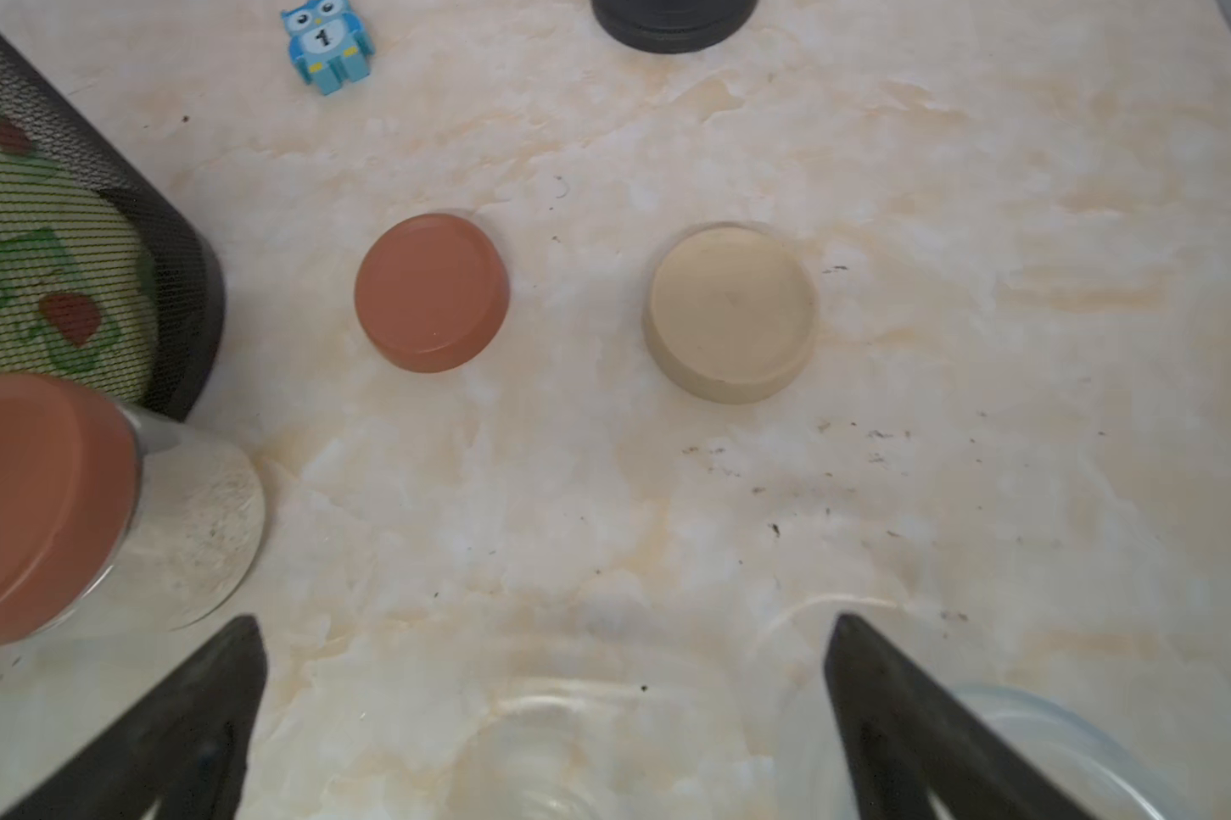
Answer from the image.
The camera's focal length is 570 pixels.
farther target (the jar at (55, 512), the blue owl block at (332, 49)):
blue owl block
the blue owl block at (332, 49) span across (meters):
0.05
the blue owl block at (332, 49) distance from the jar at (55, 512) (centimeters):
30
